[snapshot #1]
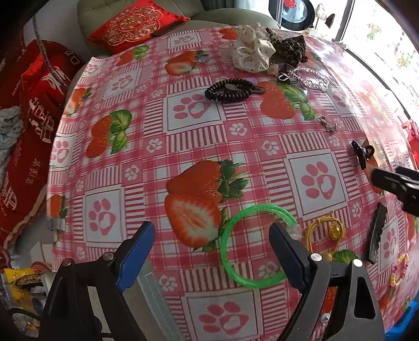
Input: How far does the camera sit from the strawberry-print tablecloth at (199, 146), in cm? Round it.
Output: 17 centimeters
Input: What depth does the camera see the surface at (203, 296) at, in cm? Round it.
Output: 13 centimeters
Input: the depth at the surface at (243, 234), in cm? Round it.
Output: 14 centimeters
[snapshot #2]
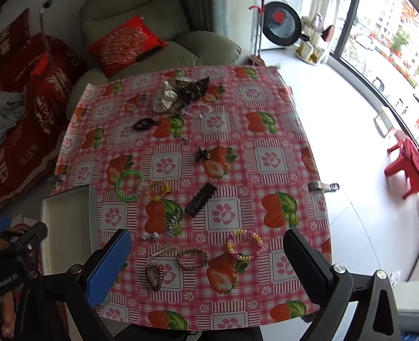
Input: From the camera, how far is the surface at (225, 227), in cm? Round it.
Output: 36 centimeters
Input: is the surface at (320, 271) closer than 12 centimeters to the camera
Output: yes
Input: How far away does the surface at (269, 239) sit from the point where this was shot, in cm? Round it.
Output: 34 centimeters
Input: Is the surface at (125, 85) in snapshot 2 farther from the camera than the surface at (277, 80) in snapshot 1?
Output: yes
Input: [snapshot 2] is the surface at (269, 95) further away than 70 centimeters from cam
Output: no
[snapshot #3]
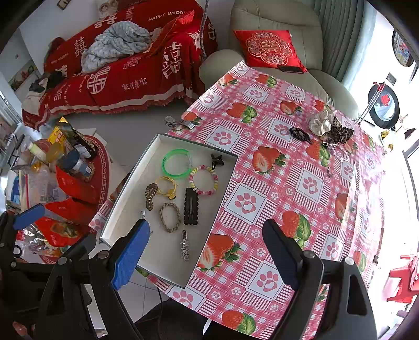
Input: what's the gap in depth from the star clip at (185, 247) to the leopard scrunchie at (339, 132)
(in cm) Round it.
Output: 7 centimeters
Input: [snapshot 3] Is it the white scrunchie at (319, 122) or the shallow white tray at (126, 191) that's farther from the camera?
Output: the white scrunchie
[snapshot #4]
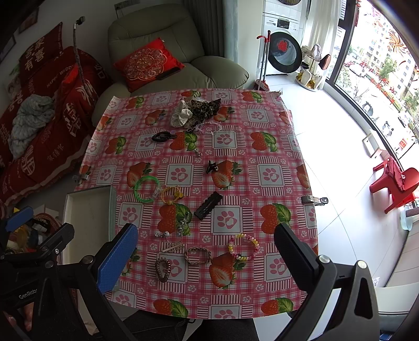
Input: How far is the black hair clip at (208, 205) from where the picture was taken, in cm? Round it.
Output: 40 centimeters
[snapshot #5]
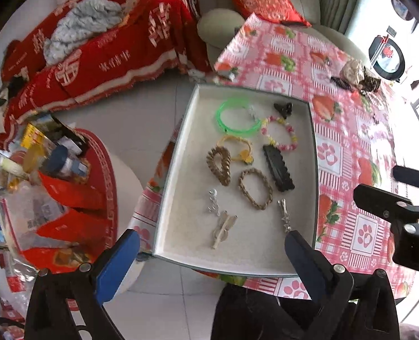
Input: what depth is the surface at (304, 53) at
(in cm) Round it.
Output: 39 centimeters
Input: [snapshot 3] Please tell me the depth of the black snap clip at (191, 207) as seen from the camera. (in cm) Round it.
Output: 33 centimeters
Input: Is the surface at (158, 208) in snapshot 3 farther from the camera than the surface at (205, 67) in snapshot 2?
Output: no
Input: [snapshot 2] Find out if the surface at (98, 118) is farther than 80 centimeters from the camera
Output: no
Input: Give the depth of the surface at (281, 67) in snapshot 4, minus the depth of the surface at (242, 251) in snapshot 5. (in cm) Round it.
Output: 107 centimeters
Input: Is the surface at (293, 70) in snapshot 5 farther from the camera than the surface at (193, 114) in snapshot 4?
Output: no
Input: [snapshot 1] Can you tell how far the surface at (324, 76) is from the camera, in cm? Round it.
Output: 20 centimeters
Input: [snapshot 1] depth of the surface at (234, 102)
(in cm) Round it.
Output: 19 centimeters
